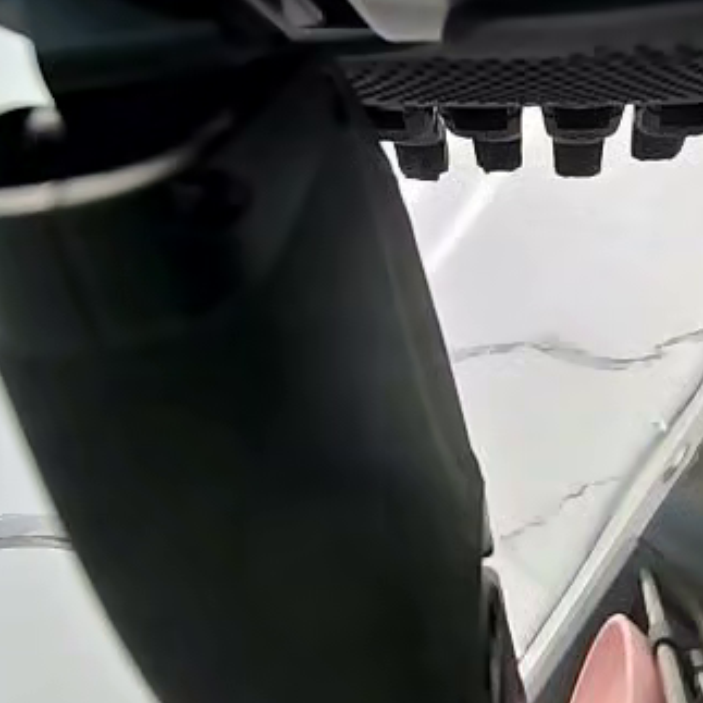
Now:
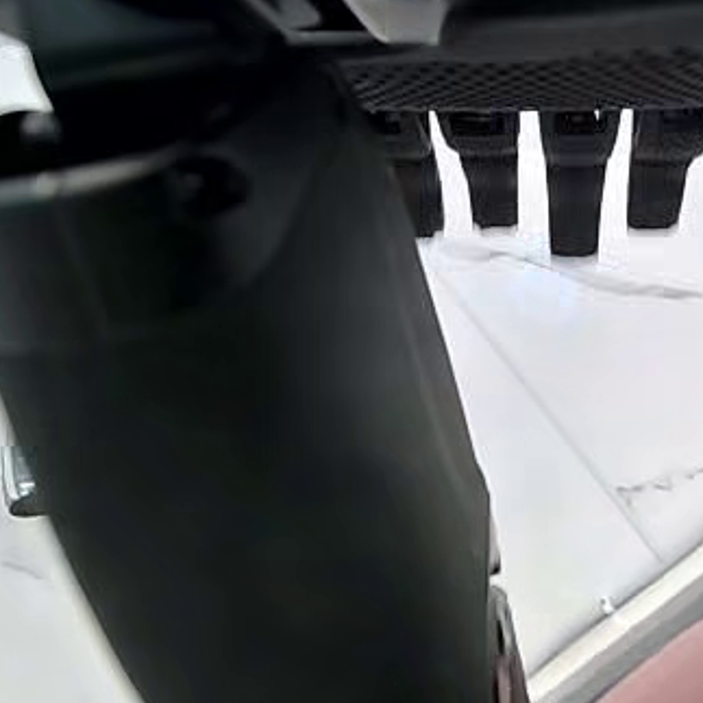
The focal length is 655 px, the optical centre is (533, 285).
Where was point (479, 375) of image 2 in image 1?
hidden
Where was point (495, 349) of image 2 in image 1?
hidden
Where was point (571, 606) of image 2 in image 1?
hidden
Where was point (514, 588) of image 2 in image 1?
hidden
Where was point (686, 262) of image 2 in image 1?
[508, 320]
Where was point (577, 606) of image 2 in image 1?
hidden
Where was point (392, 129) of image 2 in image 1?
on the gripper
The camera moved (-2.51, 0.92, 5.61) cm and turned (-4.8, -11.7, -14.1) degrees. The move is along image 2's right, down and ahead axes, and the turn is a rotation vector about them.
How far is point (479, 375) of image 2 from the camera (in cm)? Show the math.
Same point in image 1: hidden, so can't triangulate
Estimated depth ~ 52.1 cm
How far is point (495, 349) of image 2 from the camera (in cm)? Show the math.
Same point in image 1: hidden, so can't triangulate
Estimated depth ~ 52.1 cm
